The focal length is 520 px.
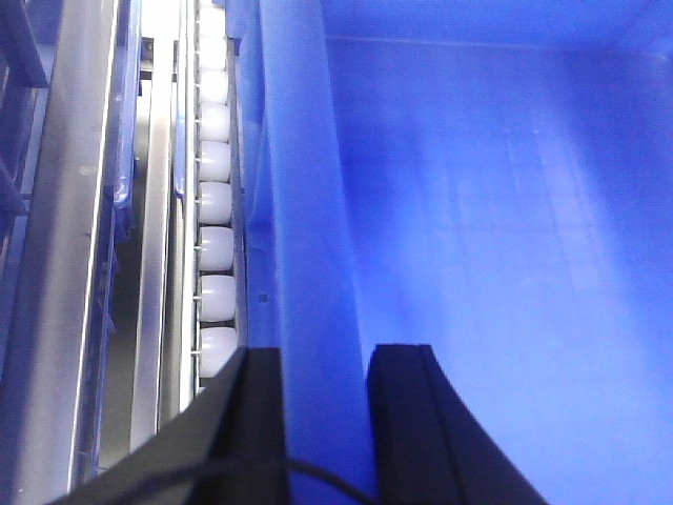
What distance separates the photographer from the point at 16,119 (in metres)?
0.335

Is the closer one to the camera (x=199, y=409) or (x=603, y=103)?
(x=199, y=409)

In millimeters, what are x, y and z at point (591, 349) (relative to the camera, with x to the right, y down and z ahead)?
(144, 65, 283)

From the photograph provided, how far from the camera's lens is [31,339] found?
275mm

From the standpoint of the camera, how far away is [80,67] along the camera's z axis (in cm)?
35.3

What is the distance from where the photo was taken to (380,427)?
86 millimetres

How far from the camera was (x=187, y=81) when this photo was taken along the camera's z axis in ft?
1.273

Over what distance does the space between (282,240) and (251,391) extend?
36mm

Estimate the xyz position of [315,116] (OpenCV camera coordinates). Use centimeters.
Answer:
(-0.2, -3.0, 13.6)

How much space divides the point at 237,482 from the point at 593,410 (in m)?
0.256

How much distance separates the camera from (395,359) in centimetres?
9.9

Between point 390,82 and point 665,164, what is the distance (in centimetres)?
18.5

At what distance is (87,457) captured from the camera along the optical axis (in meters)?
0.269

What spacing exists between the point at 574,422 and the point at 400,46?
241 millimetres

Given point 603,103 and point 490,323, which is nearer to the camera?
point 490,323

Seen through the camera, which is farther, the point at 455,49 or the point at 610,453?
the point at 455,49

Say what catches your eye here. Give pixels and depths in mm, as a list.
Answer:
- blue bin (505, 264): 295 mm

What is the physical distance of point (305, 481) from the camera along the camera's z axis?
0.079 metres
